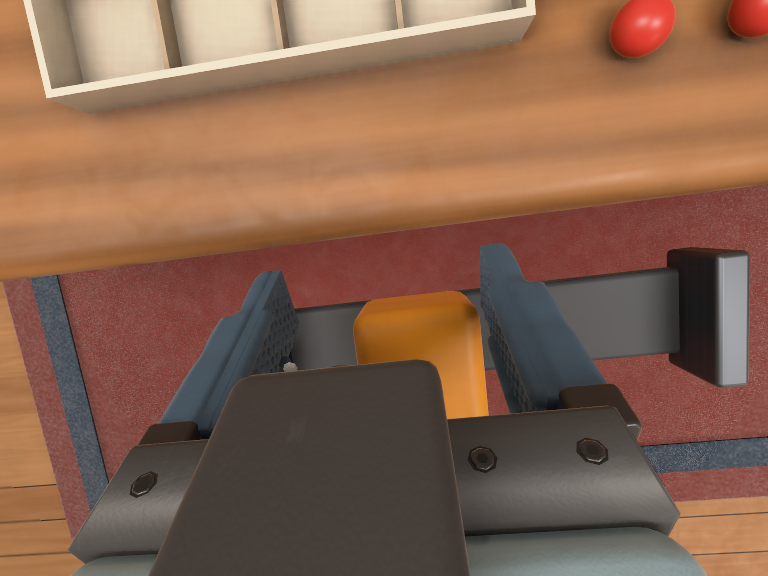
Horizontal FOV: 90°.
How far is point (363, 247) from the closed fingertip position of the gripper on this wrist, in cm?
84.8

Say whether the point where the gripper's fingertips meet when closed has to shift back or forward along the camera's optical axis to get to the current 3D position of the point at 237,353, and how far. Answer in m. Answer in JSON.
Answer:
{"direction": "back", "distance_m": 0.045}

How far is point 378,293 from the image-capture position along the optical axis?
39.89 inches

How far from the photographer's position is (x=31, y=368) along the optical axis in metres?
1.118

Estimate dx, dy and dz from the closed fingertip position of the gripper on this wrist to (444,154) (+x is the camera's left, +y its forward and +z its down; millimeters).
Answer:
(-36, 67, -78)

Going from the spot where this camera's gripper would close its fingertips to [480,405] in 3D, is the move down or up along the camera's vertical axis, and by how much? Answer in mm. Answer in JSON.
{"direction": "down", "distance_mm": 50}

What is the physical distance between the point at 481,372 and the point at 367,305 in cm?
6.0

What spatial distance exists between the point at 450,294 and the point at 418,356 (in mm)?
38

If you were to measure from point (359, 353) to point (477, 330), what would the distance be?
5.1cm

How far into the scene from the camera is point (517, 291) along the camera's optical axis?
0.384 ft

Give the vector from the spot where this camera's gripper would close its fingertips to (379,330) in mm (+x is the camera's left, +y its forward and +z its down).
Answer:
(2, 1, 18)

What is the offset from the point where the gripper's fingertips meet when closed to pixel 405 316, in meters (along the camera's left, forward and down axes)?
(-0.009, 0.001, 0.013)

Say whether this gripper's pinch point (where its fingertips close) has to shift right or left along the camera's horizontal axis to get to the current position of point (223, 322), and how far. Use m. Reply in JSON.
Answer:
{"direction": "left", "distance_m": 0.053}

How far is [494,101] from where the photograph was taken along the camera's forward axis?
8.61 inches

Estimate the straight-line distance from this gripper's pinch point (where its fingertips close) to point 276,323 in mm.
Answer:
45

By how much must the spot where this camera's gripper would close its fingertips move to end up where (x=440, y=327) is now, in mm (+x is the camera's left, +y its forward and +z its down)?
(-23, -2, 17)

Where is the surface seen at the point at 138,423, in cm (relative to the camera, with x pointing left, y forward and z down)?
(72.0, 112.1, 39.7)

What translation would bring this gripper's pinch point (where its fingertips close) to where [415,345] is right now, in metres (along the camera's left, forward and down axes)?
(-0.013, 0.000, 0.025)

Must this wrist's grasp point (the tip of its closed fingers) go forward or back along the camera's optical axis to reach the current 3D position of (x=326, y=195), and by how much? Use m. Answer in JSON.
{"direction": "forward", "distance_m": 0.075}

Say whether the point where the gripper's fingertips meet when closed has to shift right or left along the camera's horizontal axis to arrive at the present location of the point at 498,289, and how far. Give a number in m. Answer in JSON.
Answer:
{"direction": "right", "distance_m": 0.037}
